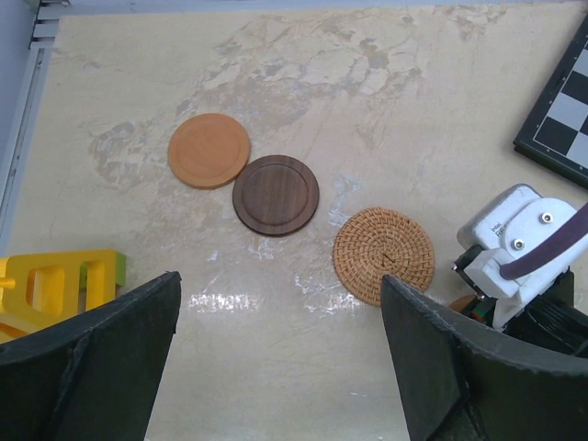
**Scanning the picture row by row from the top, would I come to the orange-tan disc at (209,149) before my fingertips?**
yes

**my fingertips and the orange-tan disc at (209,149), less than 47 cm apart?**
yes

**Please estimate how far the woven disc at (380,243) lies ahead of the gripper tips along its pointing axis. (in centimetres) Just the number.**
14.0

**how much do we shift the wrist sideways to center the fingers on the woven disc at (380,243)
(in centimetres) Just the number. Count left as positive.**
-8.9

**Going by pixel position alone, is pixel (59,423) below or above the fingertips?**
below

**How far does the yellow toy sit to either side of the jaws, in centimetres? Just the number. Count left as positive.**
17.5

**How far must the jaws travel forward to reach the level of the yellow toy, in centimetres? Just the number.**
5.6

